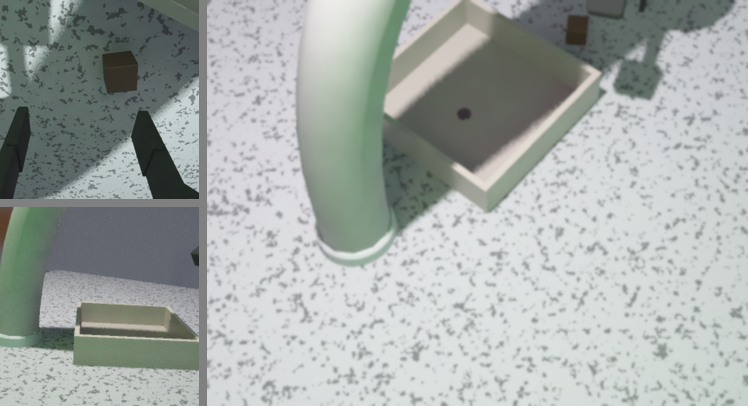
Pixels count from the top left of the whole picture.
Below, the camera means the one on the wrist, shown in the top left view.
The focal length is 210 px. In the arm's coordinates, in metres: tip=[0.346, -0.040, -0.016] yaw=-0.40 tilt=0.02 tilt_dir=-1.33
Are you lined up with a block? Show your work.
Block: pixel (120, 71)
Spot straight below the gripper: (78, 64)
Gap right in the image ≈ 0.035 m
Gap up in the image ≈ 0.010 m (measured in the arm's xy plane; from this camera angle, the point appears below the landing spot)
Image right, in the arm's axes = (cos(yaw), sin(yaw)) = (cos(-0.40), sin(-0.40)) = (0.921, -0.389)
Image up, in the arm's axes = (-sin(yaw), cos(yaw)) = (0.389, 0.921)
Move = gap right · image right + gap up · image up = 0.035 · (0.921, -0.389) + 0.010 · (0.389, 0.921) = (0.036, -0.004) m
Target = tip + move = (0.346, -0.040) + (0.036, -0.004) = (0.382, -0.044) m
Length of the move = √(0.036² + (-0.004)²) = 0.036 m
Lined up (within 0.02 m)? 0.036 ≥ 0.02, so no
